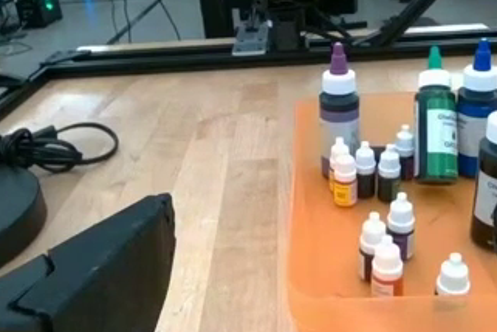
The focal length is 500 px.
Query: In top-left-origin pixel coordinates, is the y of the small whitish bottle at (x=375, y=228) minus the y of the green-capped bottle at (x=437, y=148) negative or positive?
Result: Positive.
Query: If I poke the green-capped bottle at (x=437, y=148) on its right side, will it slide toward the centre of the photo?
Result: Yes.
